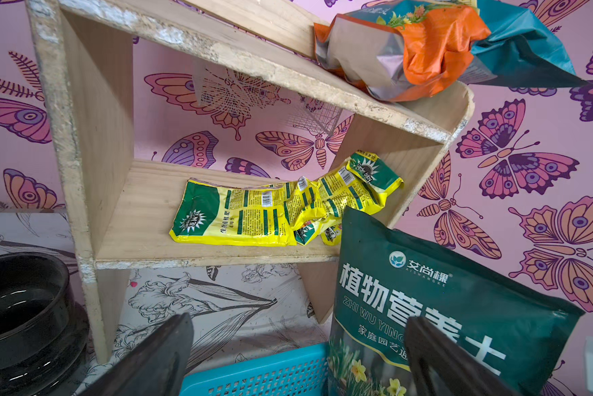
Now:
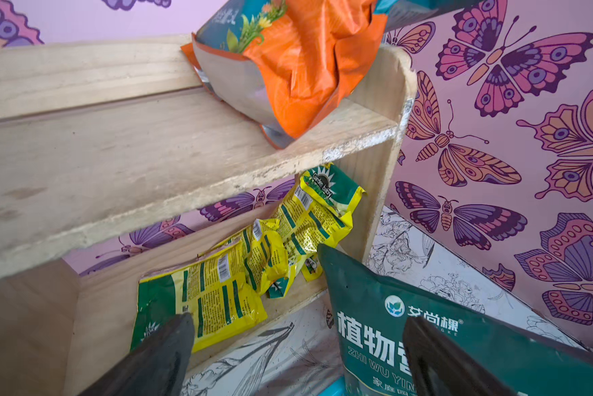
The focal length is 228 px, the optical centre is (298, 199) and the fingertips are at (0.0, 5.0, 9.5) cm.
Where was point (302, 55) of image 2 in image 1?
[424, 48]
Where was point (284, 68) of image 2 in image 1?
[411, 50]
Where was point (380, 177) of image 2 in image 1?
[419, 174]
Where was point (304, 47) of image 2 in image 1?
[427, 44]
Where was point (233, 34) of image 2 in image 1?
[382, 19]
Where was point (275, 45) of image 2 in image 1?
[410, 35]
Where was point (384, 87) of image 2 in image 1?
[449, 107]
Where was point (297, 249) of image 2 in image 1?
[332, 208]
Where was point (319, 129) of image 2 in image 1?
[402, 110]
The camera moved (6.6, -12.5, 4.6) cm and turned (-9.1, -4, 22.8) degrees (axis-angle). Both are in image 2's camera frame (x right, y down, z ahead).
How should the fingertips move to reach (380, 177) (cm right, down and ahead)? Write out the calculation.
In image 1: (419, 174)
Lens distortion: small
With the camera's turn undone = (419, 174) rotated by (9.1, 4, -22.8) degrees = (418, 82)
Parallax in y = 82 - 177 = -95 px
Pixels from centre = 82 - 199 = -117 px
Depth = (focal length * move down - pixels from centre * move ahead) / parallax = (228 * (-12.5) - (-117) * 4.6) / (-95) = (-2850 - (-538.2)) / (-95) = -2311.8 / (-95) = 24.3 cm
Right of the camera ≈ 8.7 cm
Down from the camera ≈ -2.2 cm
From the fingertips = (right, down, depth) - fingertips = (8.7, -2.2, 24.3) - (0.0, 5.0, 9.5) = (8.7, -7.2, 14.8) cm
Between the fingers? no
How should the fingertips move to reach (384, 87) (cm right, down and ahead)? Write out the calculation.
In image 1: (449, 107)
Lens distortion: small
With the camera's turn undone = (449, 107) rotated by (9.1, 4, -22.8) degrees = (427, -9)
Parallax in y = -9 - 87 = -96 px
Pixels from centre = -9 - 199 = -208 px
Depth = (focal length * move down - pixels from centre * move ahead) / parallax = (228 * (-12.5) - (-208) * 4.6) / (-96) = (-2850 - (-956.8)) / (-96) = -1893.2 / (-96) = 19.7 cm
Right of the camera ≈ 7.5 cm
Down from the camera ≈ -9.0 cm
From the fingertips = (right, down, depth) - fingertips = (7.5, -9.0, 19.7) - (0.0, 5.0, 9.5) = (7.5, -14.0, 10.2) cm
Between the fingers? no
